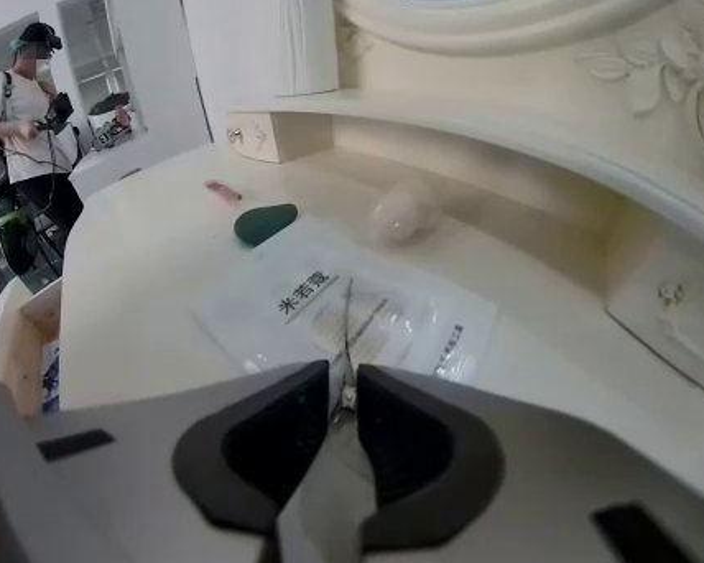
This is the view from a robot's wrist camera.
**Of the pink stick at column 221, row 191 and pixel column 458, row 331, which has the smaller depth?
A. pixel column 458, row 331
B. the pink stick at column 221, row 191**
A

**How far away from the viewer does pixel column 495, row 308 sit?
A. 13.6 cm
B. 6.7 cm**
A

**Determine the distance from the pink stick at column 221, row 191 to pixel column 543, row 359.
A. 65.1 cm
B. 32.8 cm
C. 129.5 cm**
B

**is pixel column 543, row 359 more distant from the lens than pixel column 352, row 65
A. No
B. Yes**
A

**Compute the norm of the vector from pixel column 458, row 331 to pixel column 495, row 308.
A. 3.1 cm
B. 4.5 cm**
A

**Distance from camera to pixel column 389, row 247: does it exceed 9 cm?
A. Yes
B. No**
A

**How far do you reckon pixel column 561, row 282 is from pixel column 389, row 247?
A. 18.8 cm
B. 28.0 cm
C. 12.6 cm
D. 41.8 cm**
C

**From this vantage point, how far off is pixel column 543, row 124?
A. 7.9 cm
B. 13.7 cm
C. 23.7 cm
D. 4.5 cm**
B

